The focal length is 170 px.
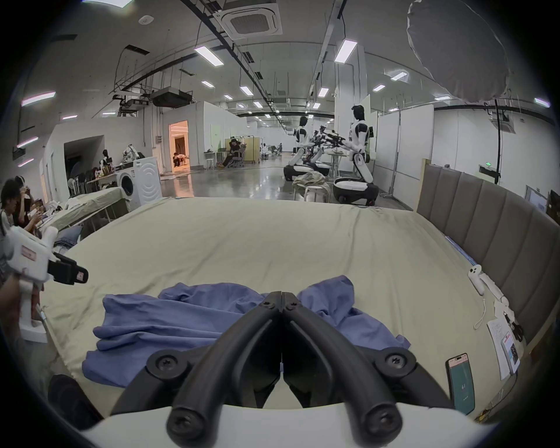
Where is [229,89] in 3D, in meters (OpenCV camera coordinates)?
(-2.505, -6.703, 6.245)

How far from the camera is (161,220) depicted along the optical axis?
2.350 ft

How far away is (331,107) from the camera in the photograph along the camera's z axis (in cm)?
651.9

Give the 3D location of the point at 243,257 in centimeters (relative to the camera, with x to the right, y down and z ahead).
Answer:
(-11.0, 9.9, 48.4)

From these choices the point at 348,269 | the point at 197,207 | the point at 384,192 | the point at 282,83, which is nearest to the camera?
the point at 348,269

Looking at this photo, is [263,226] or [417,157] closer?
[263,226]

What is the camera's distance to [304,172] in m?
3.62

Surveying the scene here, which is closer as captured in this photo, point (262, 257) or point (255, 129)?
point (262, 257)

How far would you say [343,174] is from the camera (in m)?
5.21

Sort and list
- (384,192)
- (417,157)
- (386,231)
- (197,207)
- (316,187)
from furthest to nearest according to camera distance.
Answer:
(384,192) → (417,157) → (316,187) → (197,207) → (386,231)

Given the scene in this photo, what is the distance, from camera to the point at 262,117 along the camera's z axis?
22.335 ft

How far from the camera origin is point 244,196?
2741 mm

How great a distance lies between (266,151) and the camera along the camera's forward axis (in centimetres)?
723.4

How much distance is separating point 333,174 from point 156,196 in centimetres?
432.6

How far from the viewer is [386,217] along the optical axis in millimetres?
813

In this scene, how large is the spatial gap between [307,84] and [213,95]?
4783 mm

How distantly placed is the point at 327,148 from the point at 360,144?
269.6 cm

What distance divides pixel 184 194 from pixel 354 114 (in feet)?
11.24

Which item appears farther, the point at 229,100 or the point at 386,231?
the point at 229,100

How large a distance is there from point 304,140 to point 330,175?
1.71 meters

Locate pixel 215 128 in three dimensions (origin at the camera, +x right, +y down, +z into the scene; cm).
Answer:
(-303.2, -446.3, 656.2)

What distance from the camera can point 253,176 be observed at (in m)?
4.64

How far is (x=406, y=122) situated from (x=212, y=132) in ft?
24.01
